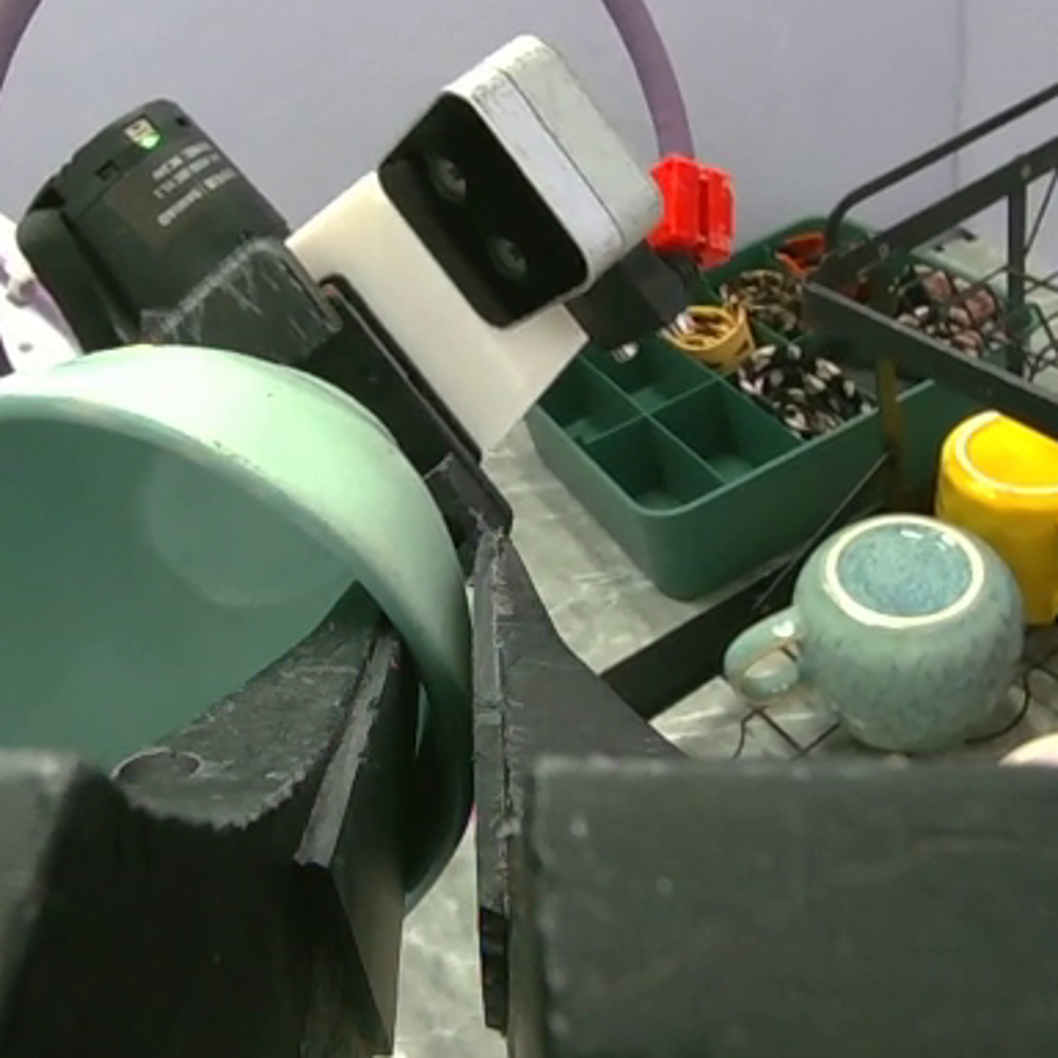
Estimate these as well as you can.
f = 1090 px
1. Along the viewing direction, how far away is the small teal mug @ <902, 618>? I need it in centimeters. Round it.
50 cm.
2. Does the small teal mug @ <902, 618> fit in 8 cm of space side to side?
No.
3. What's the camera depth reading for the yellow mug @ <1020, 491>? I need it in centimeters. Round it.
54 cm.
